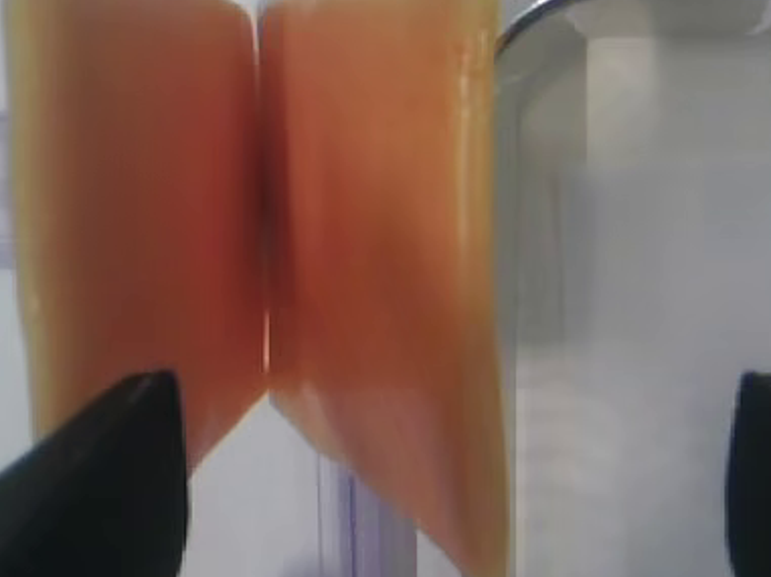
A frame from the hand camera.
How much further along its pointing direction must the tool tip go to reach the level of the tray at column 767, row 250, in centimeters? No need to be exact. 9 cm forward.
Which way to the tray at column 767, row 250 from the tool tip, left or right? right
